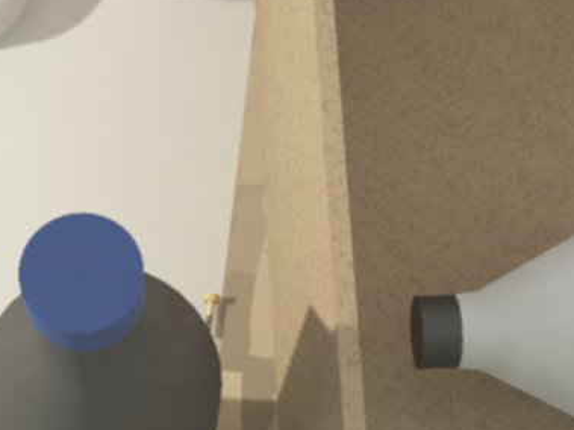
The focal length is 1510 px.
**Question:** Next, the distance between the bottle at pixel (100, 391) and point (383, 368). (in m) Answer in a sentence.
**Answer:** The distance is about 0.272 m.

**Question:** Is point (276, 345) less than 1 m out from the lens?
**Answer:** yes

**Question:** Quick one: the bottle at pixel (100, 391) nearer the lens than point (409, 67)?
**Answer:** yes

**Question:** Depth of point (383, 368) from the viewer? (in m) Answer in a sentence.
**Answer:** Point (383, 368) sits about 0.661 m away.

